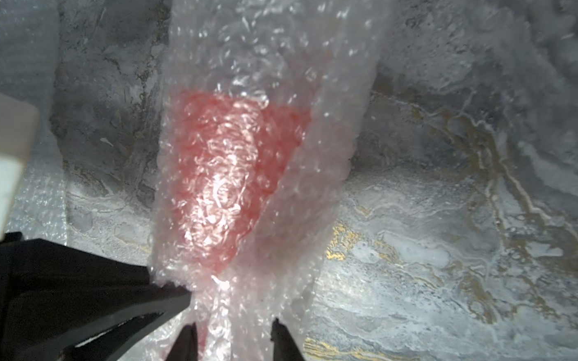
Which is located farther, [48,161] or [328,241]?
[48,161]

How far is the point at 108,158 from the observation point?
0.21 metres

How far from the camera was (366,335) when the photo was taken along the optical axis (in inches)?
7.94

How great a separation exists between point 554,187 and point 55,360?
262mm

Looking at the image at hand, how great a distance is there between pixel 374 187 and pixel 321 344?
0.11 metres

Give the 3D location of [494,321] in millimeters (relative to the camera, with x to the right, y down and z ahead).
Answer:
(122, 81, 191)

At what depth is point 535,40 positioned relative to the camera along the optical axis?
17.5 cm

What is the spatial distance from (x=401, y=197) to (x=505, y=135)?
61mm

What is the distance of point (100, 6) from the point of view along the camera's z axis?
202 mm

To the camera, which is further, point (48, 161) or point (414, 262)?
point (48, 161)

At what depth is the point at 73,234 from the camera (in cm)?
22.8

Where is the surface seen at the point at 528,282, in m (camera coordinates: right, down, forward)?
(0.137, 0.056, 0.187)

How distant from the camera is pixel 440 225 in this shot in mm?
189

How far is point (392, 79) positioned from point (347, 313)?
14.7 centimetres

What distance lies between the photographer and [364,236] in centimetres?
19.5

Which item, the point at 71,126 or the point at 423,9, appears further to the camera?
the point at 71,126

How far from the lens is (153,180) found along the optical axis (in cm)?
21.1
